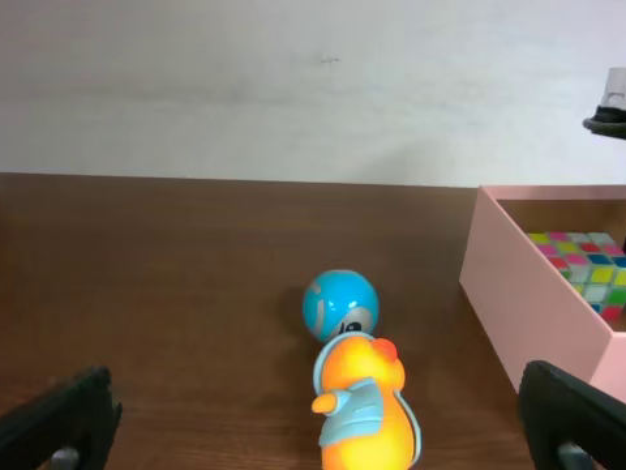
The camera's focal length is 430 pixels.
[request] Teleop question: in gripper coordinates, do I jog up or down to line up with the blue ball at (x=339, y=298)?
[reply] down
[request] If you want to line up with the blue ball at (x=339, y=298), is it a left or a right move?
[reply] right
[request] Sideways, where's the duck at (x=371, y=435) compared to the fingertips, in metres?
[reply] right by 0.03 m
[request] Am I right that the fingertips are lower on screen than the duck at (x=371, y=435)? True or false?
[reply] false
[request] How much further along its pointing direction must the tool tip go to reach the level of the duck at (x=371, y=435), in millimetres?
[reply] 82 mm
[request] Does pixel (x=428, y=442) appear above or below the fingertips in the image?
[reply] below
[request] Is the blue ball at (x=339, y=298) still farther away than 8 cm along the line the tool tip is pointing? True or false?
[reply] true
